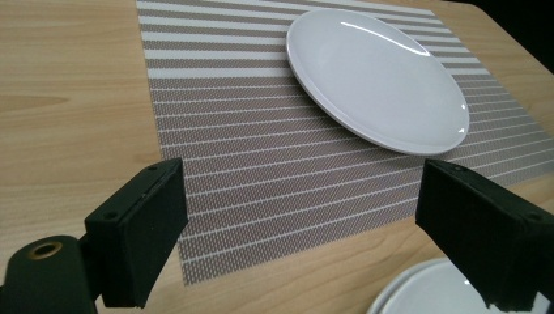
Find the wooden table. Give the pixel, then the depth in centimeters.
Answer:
(59,98), 18.4 centimeters

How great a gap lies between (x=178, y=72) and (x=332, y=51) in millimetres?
165

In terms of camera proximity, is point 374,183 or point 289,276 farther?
point 374,183

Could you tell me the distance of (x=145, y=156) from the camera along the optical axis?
18.1 centimetres

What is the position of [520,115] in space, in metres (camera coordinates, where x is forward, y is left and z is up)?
(0.364, -0.315, 0.054)

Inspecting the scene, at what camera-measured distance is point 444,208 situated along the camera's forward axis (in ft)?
0.274

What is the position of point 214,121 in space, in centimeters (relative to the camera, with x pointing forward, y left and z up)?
(21.2, 4.7, 2.7)

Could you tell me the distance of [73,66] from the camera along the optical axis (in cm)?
20.1

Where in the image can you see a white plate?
[375,79]

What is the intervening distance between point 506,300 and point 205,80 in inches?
8.72

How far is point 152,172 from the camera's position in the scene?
0.084 meters

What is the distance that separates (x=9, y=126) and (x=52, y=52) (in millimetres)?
67

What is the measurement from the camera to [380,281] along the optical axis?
18.3 centimetres

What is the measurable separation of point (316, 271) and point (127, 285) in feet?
0.428

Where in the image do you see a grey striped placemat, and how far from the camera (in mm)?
[261, 157], 207 mm

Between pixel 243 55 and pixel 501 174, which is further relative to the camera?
pixel 501 174

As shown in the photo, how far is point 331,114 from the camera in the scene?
22.7 cm

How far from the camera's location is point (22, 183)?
0.152m

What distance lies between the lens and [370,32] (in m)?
0.337

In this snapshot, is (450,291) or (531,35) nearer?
(450,291)
